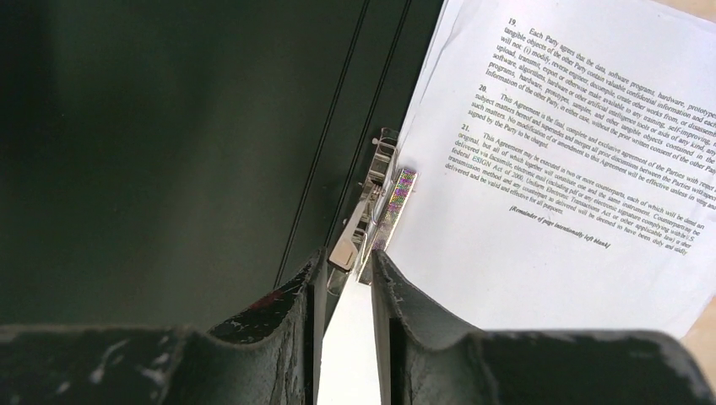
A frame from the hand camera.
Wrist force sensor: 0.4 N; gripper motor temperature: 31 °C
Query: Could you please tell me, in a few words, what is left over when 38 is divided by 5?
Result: A remainder of 3
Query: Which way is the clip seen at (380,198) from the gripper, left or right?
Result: The clip seen at (380,198)? right.
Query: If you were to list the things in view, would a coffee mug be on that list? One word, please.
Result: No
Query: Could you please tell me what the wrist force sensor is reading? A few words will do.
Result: 0.4 N
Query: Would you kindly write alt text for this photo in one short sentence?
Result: A dark gripper reaches toward a shiny metal clip at the edge of a dark board beside a printed page.
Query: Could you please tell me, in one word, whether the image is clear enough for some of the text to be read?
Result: Yes
